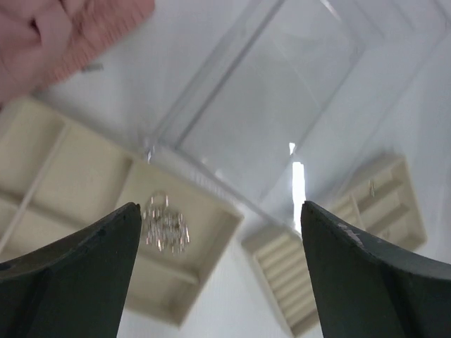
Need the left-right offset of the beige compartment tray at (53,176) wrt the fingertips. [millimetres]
148 to the left
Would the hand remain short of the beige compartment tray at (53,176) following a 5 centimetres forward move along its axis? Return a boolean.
True
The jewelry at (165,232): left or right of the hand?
left
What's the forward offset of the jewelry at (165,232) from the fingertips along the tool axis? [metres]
0.067
